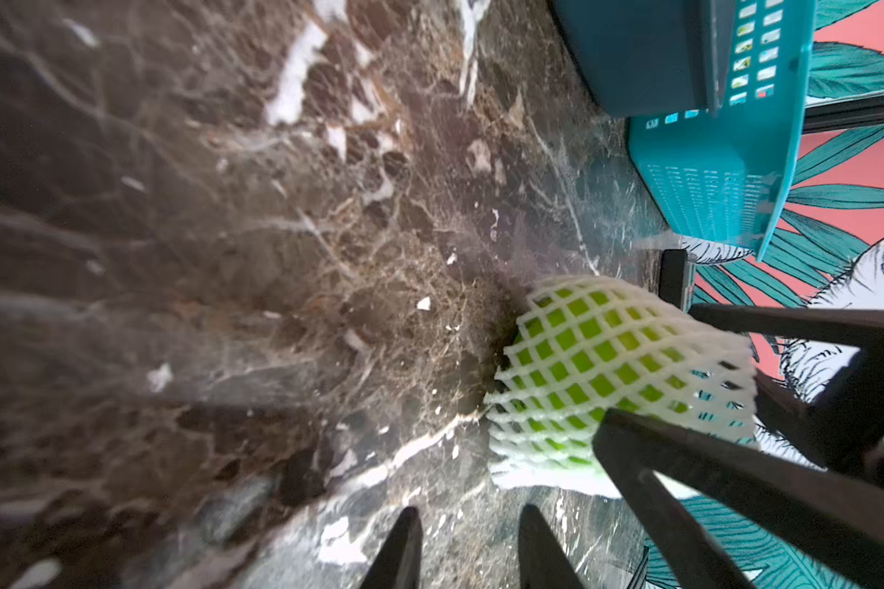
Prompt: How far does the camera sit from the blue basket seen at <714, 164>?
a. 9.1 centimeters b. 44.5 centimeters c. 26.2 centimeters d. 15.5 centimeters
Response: c. 26.2 centimeters

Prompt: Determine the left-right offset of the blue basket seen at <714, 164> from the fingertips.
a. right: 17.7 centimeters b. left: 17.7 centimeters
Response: a. right: 17.7 centimeters

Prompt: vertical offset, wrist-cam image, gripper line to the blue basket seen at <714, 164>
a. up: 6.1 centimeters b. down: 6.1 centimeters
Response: a. up: 6.1 centimeters

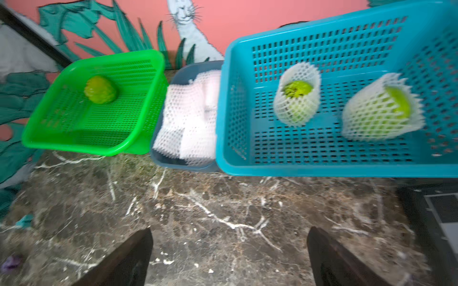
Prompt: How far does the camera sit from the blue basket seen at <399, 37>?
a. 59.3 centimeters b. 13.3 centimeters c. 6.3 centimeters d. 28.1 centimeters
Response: d. 28.1 centimeters

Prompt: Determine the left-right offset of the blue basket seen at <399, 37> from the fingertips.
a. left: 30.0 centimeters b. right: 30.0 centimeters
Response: b. right: 30.0 centimeters

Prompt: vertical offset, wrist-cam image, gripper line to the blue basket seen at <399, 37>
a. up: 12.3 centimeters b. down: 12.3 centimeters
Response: a. up: 12.3 centimeters

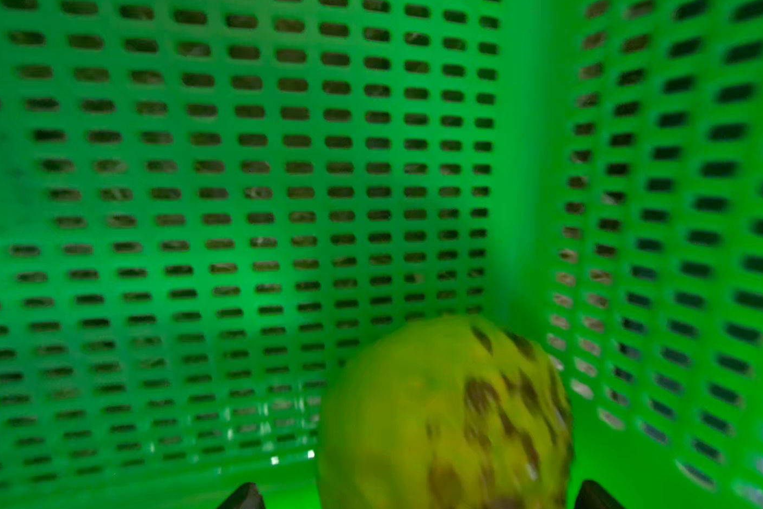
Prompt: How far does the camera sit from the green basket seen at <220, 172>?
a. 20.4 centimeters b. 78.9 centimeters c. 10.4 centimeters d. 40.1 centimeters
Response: c. 10.4 centimeters

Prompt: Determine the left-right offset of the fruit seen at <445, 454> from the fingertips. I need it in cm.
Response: right: 0.6 centimeters

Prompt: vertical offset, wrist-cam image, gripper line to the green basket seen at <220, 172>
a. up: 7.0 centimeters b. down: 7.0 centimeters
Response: a. up: 7.0 centimeters

